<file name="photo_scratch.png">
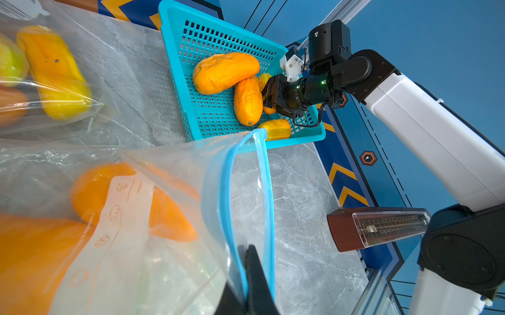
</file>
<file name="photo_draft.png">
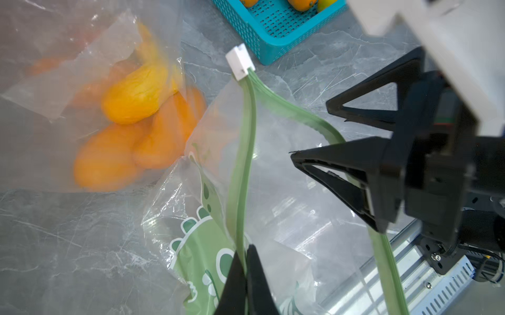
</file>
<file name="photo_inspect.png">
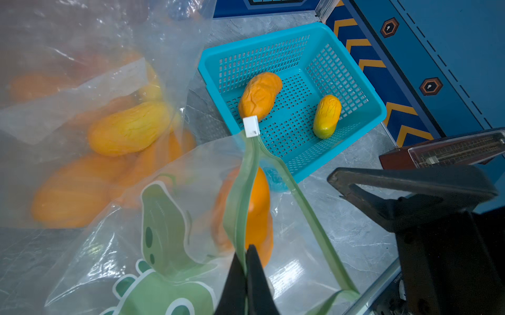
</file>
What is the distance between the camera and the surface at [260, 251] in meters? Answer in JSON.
{"value_m": 0.12}
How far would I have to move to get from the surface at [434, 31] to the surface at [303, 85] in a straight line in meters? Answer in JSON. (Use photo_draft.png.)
{"value_m": 0.32}
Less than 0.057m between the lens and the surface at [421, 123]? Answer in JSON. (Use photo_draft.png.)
{"value": false}
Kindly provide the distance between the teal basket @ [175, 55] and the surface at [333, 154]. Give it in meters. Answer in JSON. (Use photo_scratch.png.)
{"value_m": 0.58}
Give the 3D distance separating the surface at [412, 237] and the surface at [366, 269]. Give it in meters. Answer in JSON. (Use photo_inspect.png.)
{"value_m": 0.34}
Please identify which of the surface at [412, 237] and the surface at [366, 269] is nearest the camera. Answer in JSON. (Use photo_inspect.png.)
{"value": "surface at [412, 237]"}
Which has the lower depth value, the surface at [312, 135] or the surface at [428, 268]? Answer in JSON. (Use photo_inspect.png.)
{"value": "surface at [428, 268]"}
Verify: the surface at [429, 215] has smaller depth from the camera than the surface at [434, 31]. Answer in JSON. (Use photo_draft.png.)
{"value": false}
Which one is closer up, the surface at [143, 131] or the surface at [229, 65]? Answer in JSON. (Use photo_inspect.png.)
{"value": "surface at [143, 131]"}
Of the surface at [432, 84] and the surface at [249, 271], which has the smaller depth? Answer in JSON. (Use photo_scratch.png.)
{"value": "surface at [249, 271]"}
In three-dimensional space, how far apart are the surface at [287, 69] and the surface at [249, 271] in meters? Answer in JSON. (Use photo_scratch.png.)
{"value_m": 0.43}
